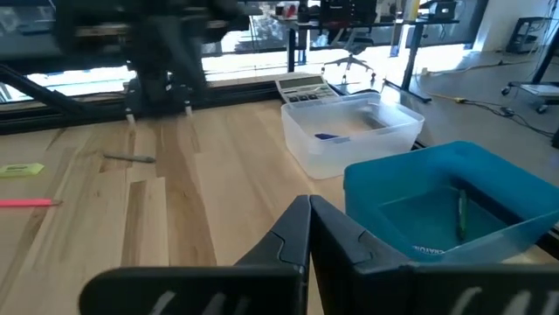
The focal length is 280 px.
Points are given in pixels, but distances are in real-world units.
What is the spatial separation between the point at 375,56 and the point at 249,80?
3392 millimetres

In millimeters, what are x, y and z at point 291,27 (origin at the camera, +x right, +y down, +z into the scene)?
(56, -1119, 2416)

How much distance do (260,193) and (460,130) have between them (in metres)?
2.56

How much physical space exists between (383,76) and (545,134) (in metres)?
1.70

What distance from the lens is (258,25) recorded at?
131.76 inches

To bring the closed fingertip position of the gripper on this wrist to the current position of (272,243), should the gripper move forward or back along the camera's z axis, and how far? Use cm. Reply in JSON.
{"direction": "back", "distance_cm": 4.1}

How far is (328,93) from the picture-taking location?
611mm

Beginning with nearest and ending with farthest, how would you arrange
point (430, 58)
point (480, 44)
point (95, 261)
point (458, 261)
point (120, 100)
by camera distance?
point (458, 261) → point (95, 261) → point (120, 100) → point (430, 58) → point (480, 44)

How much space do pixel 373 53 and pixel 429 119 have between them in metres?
1.40

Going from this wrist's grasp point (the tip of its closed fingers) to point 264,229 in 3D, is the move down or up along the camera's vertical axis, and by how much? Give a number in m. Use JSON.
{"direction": "down", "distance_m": 0.060}

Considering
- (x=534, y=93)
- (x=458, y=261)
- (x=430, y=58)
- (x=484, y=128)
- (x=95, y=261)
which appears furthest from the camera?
(x=430, y=58)

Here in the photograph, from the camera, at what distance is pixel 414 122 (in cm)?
39.5

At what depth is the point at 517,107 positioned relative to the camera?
2.86m

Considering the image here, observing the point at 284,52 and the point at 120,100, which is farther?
the point at 284,52

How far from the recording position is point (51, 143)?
1.531ft

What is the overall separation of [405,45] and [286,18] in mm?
1899

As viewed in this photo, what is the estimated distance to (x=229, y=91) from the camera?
0.63 m

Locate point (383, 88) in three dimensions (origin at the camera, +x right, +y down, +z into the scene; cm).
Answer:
(115.4, -81.3, 329.6)

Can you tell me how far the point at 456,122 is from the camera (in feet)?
8.31

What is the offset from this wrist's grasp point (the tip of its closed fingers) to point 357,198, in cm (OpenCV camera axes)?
(6.0, 2.0, 16.6)

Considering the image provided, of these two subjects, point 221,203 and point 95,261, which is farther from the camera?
point 221,203

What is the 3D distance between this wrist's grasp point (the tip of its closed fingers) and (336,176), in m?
0.30

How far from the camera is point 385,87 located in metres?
3.33

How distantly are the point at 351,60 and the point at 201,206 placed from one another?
355.3 cm

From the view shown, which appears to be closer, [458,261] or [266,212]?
[458,261]

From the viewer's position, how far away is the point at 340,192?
0.37 metres

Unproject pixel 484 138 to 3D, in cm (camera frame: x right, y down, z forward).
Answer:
(163.2, -16.4, 230.0)
